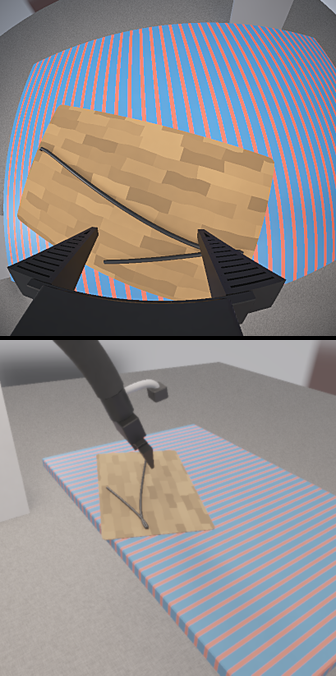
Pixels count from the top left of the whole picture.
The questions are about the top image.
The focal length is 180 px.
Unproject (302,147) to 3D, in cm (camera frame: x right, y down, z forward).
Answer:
(23.0, -3.4, 24.6)

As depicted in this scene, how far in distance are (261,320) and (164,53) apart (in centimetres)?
162.3

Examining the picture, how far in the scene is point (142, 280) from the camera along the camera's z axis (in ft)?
0.717

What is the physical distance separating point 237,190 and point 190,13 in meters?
2.337

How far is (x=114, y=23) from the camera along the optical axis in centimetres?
164.7

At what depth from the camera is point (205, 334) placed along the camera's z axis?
0.038 meters

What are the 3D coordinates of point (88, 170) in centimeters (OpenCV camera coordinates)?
(-12.4, 0.4, 26.2)

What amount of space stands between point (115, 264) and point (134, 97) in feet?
0.882

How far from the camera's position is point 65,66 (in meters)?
0.329

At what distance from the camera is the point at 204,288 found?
210 mm

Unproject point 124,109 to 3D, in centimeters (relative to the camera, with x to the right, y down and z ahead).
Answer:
(-7.3, -9.7, 28.3)

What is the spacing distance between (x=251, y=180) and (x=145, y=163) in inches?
6.13

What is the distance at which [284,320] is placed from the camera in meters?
0.830

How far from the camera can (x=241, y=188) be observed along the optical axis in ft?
0.783

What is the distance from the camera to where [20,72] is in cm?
164.0

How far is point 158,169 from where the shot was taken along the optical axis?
25.4 cm

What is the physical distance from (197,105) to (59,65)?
35.3cm

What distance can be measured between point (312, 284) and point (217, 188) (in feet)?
5.038
